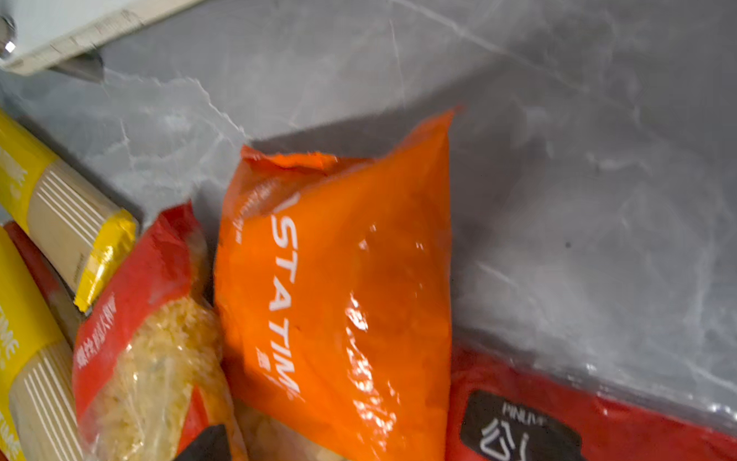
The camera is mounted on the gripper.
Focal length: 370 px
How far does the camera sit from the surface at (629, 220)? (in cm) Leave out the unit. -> 17.8
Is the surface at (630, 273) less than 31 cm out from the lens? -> Yes.
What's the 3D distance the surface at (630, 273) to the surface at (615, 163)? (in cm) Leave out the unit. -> 5.0
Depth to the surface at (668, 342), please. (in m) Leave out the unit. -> 0.170
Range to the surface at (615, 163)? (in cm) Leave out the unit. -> 18.1
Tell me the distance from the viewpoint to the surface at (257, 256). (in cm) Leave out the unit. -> 18.6
